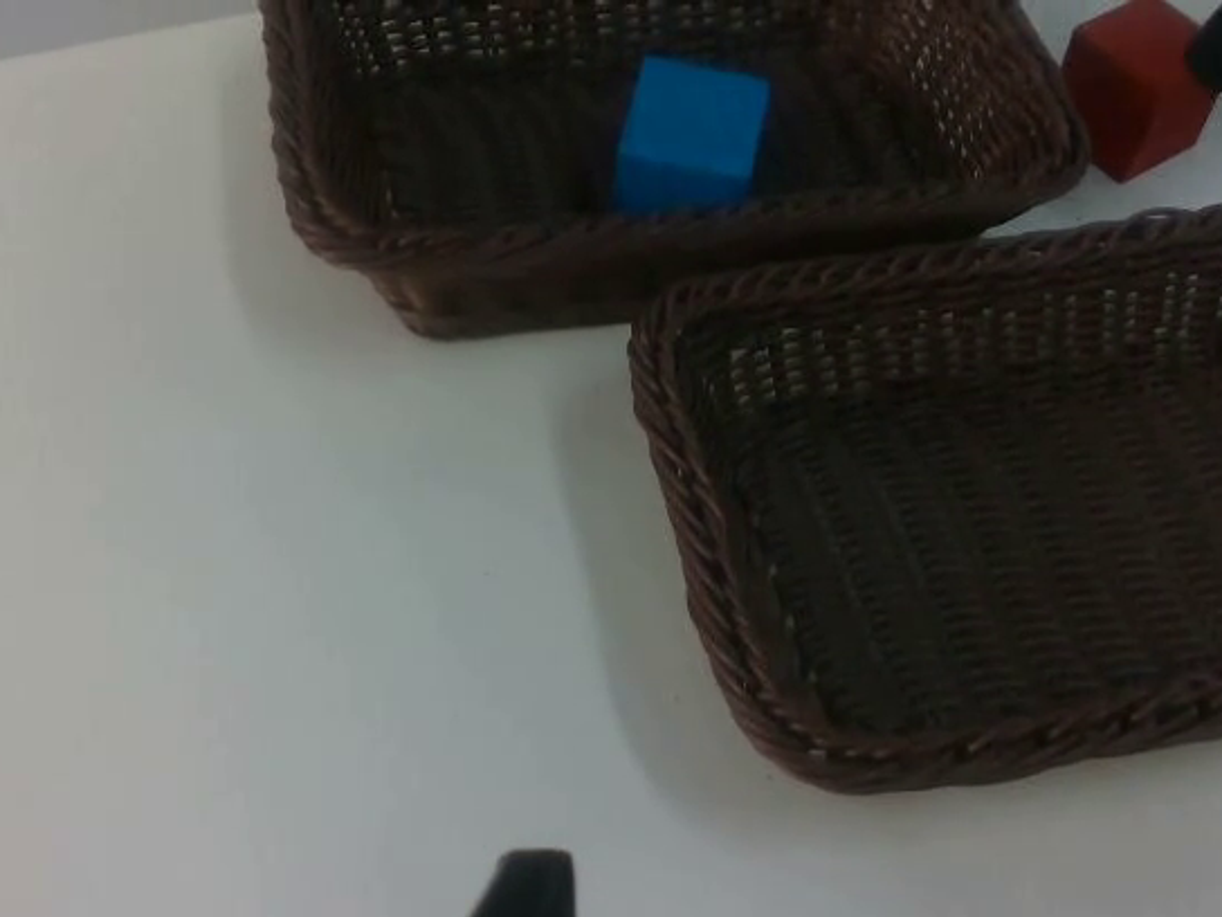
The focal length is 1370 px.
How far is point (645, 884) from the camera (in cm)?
41.0
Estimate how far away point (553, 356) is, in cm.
52.7
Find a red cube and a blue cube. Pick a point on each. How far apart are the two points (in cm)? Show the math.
Red cube: pixel (1140, 100), depth ≈ 56.8 cm
Blue cube: pixel (695, 117), depth ≈ 50.4 cm
Gap across the image ≈ 18.7 cm
Depth gap = 56.8 − 50.4 = 6.4 cm
Distance = √(gap across the image² + depth gap²) = √(18.7² + 6.4²) = 19.8 cm
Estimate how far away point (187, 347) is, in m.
0.520
